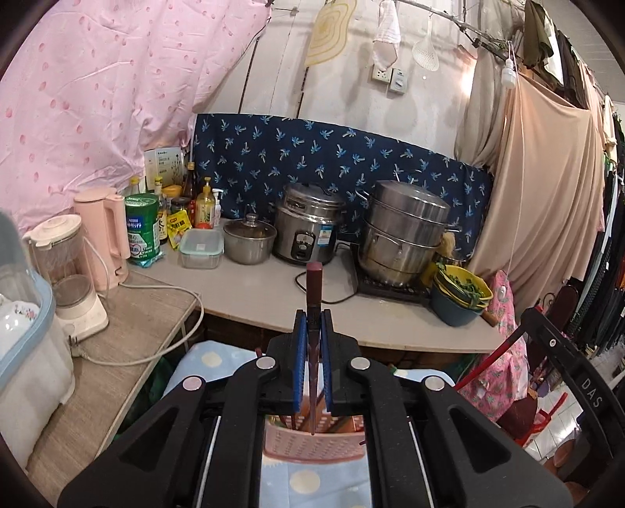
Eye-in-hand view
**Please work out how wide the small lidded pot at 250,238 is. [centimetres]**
17

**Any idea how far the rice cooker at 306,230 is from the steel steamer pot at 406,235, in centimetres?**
32

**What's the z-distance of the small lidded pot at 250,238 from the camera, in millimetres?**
758

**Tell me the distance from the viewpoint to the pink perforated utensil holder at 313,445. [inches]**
10

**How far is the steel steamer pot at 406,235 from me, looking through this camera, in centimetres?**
70

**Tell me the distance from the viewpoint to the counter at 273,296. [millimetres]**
679

